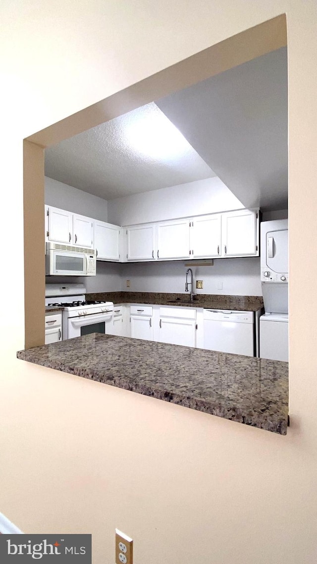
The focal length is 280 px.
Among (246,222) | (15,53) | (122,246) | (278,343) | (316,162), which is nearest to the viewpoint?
(316,162)

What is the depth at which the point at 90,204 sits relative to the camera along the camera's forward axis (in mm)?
4613

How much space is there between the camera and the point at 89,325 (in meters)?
3.63

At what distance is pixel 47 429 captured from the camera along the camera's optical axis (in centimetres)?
115

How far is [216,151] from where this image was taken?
1898 mm

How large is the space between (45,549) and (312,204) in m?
1.63

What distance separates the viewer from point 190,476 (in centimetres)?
79

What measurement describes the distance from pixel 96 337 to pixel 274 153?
1.69m

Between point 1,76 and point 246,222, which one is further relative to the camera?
point 246,222

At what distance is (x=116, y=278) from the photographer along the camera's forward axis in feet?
17.1

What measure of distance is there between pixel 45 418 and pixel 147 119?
2315 mm

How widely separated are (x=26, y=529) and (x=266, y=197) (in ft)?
10.8

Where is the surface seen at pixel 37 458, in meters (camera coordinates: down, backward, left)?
(0.75, -1.19, 0.51)

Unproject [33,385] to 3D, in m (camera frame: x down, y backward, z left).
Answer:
(0.44, -1.19, 0.53)

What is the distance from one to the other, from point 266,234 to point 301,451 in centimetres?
296

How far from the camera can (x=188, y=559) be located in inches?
32.4

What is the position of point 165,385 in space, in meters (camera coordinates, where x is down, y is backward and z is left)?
(0.28, -0.77, -0.02)

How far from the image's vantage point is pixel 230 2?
2.28 ft

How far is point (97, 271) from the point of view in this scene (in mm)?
4730

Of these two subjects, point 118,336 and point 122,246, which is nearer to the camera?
point 118,336

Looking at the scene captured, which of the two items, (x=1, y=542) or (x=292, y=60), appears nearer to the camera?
(x=292, y=60)

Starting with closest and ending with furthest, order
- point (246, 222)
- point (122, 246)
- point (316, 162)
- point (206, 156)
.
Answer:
point (316, 162), point (206, 156), point (246, 222), point (122, 246)

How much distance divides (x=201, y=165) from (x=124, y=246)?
1.90 metres
